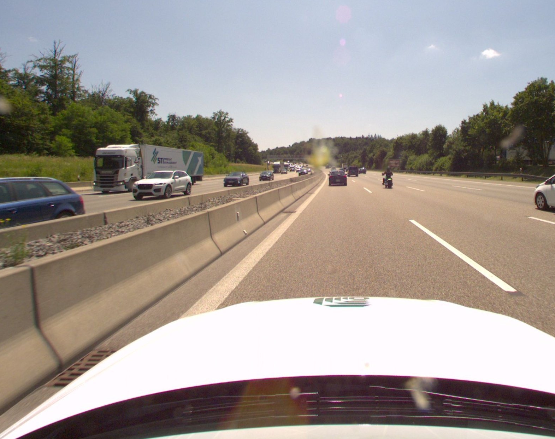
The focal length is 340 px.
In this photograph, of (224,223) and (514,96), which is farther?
(514,96)

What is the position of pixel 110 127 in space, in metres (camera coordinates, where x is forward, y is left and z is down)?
(61.11, 27.11, -15.35)

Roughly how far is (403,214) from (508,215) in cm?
318

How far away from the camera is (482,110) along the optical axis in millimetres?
50243

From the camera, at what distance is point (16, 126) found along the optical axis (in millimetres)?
50939

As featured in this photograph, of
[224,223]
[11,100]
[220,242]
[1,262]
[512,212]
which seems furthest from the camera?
[11,100]

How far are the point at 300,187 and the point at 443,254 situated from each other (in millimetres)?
14741

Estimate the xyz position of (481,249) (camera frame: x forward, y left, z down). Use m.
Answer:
(5.83, -3.71, 0.56)

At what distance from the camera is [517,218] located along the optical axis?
885cm

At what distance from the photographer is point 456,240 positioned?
6651mm

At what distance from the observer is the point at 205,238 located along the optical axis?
6286 mm

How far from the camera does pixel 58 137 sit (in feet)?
170

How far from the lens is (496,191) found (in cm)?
1841

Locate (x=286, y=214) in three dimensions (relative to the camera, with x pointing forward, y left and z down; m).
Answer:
(11.99, -0.40, -0.20)

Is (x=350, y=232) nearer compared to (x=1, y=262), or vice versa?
(x=1, y=262)

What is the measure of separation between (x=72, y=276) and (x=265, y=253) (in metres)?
3.51

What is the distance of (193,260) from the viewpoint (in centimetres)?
558

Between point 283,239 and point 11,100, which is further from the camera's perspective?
point 11,100

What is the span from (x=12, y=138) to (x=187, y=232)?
5694cm

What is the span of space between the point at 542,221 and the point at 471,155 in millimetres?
55519

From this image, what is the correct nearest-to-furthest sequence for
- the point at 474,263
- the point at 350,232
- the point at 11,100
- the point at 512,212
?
the point at 474,263 → the point at 350,232 → the point at 512,212 → the point at 11,100

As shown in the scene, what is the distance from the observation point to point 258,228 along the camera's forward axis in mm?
9276

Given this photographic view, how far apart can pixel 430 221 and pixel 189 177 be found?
60.8 feet
